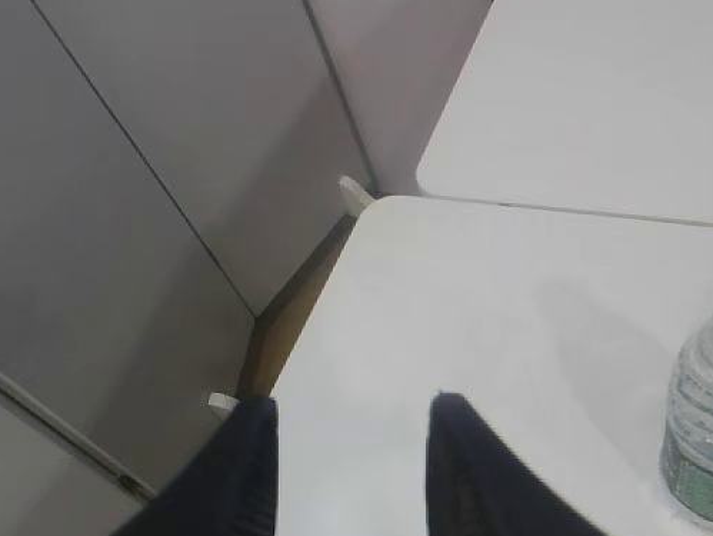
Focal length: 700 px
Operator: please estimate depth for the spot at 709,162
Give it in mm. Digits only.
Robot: 517
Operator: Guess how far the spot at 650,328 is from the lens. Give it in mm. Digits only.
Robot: 447
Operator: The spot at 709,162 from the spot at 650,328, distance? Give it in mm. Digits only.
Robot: 151
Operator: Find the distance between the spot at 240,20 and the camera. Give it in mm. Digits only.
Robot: 1129
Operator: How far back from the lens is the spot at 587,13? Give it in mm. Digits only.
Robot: 662
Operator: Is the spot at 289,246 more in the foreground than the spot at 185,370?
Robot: no
